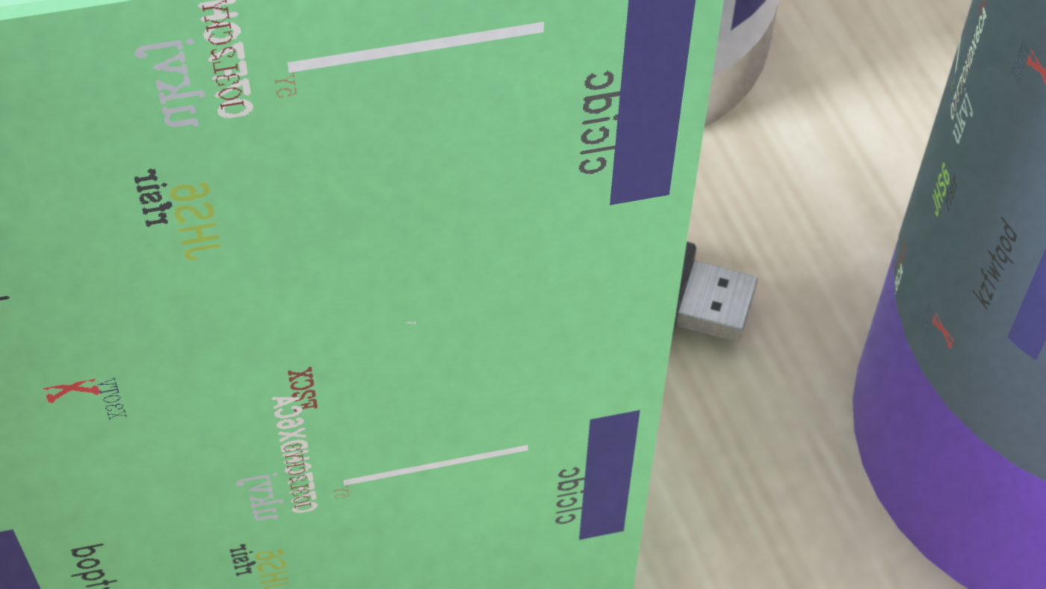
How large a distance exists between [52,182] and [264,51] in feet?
0.086

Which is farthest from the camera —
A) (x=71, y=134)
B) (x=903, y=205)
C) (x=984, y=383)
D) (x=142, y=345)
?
(x=903, y=205)

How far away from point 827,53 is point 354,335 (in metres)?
0.183

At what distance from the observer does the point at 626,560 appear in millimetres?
281

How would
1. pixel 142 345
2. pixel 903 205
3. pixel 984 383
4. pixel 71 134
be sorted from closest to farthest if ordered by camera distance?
pixel 71 134
pixel 142 345
pixel 984 383
pixel 903 205

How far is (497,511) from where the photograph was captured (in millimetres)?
258

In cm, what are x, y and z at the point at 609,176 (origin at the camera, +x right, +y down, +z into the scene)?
(0.9, -1.3, 19.9)

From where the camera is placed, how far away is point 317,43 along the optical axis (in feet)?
0.564

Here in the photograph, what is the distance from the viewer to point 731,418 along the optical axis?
0.320 meters

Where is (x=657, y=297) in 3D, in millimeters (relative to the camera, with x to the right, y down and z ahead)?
(16, 0, 221)

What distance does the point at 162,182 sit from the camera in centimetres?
18.3

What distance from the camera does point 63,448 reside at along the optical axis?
219 mm

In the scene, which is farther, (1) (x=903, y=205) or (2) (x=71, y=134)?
(1) (x=903, y=205)

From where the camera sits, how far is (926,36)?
0.371 meters

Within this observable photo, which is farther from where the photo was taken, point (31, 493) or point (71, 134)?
point (31, 493)

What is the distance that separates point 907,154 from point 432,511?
0.144 m

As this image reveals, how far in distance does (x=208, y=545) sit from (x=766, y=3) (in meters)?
0.156

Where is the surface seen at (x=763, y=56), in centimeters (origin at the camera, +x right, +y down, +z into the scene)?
(4.7, -4.7, 36.0)

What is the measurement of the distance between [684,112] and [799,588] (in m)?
0.132

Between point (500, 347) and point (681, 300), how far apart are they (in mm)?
108

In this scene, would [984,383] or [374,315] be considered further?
[984,383]

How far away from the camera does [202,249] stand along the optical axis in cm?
19.4

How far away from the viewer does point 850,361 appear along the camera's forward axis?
327mm
